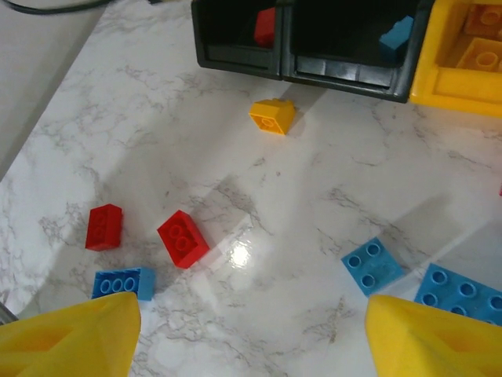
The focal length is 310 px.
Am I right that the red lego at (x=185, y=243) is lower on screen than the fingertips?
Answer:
no
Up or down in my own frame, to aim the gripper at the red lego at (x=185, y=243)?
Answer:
down
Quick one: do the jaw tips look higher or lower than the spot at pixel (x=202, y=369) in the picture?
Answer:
higher
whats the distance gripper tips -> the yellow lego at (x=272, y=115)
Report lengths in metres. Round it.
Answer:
0.23m
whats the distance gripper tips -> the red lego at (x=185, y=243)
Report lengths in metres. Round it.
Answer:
0.21m
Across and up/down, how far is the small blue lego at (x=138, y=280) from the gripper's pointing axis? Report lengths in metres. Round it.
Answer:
left by 0.11m; down by 0.13m
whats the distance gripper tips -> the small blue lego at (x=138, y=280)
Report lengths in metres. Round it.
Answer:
0.24m
